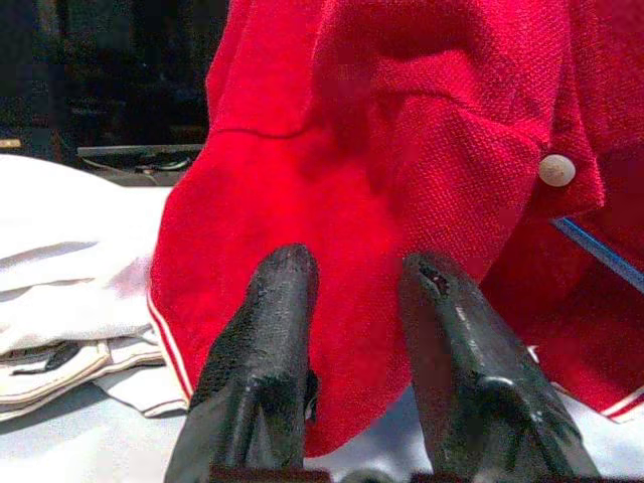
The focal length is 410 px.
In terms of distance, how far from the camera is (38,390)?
0.18 metres

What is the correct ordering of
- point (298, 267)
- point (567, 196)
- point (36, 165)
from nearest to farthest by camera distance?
point (298, 267), point (567, 196), point (36, 165)

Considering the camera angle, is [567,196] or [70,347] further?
[70,347]

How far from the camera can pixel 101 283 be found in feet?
0.66

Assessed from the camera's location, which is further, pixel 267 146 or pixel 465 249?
pixel 267 146

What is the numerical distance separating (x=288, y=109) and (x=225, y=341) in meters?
0.14

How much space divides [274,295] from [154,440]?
15.0cm

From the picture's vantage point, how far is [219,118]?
0.19m

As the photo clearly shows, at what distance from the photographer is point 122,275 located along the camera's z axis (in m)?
0.20

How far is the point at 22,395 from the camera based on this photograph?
0.595ft

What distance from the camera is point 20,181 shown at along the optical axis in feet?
0.77

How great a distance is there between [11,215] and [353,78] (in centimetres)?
20.9

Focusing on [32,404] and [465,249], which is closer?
[465,249]

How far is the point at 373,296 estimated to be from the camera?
110 millimetres

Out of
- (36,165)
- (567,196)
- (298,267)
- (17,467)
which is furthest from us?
(36,165)

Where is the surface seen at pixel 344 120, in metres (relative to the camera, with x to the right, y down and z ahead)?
(0.007, -0.045, 0.151)

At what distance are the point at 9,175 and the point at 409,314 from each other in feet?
0.84

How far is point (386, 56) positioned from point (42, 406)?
0.718ft

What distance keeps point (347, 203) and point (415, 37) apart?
5.9 cm

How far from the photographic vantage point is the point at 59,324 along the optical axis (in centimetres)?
19.5

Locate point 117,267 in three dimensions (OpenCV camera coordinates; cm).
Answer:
(-10.6, 1.3, 20.5)

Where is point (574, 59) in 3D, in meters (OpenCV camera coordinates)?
(0.066, -0.048, 0.107)

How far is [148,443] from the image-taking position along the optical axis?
17.8 centimetres
